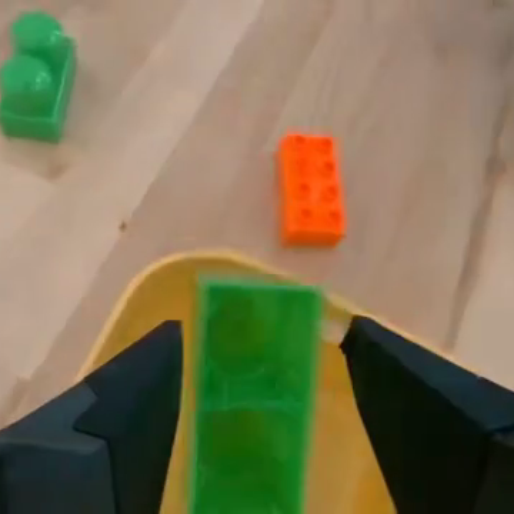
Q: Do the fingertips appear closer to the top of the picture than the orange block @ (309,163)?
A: No.
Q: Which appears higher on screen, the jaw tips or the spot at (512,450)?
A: The jaw tips.
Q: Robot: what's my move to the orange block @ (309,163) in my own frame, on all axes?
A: Right by 3.9 centimeters; up by 1.8 centimeters; forward by 17.0 centimeters.
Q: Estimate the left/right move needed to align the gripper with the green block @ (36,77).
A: Left by 10.7 centimeters.
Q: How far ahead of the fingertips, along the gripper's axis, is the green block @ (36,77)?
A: Roughly 16.0 centimeters.
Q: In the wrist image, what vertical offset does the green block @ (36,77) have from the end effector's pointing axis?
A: Up by 6.4 centimeters.
